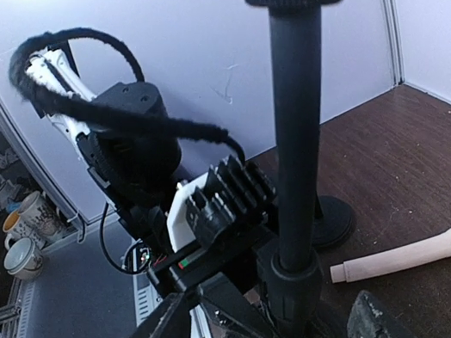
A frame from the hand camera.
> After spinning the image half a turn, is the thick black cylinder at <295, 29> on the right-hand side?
No
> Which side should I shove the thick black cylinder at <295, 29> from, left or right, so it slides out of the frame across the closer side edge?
Left
